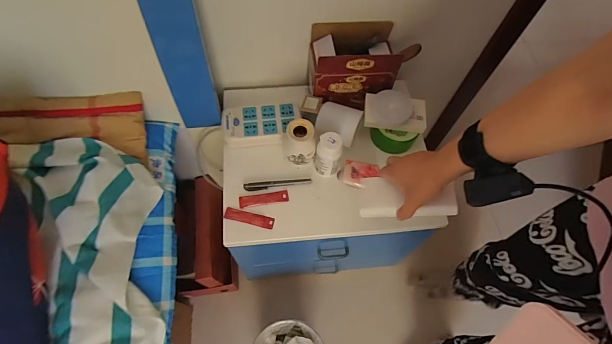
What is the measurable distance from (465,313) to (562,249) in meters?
0.639

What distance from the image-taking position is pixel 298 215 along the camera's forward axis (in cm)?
67.5

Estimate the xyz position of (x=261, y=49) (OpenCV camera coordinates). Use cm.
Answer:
(-9.3, -25.7, 71.4)

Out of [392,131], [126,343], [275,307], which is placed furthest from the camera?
[275,307]

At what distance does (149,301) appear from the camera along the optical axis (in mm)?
574

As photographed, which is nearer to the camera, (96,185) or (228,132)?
(96,185)

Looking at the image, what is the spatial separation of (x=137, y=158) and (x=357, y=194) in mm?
437

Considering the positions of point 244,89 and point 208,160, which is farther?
point 208,160

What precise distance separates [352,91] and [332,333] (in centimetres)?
78.9

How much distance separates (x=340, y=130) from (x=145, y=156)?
0.393 m

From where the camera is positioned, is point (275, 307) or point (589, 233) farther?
point (275, 307)

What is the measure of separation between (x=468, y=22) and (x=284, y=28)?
0.432 m

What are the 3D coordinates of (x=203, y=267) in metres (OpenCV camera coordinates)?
(-0.253, 0.235, 0.838)

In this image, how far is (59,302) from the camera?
533 mm

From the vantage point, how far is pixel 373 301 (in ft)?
3.755

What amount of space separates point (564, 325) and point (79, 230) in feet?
2.202

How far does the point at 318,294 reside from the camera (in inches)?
45.38

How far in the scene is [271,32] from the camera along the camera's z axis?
0.678 metres

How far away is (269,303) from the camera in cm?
110.6

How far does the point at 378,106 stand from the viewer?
2.243 feet

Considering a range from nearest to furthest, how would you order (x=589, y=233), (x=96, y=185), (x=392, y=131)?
1. (x=589, y=233)
2. (x=96, y=185)
3. (x=392, y=131)

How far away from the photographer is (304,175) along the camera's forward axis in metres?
0.713

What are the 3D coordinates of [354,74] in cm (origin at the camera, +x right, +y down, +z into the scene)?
(9.9, -19.9, 69.4)
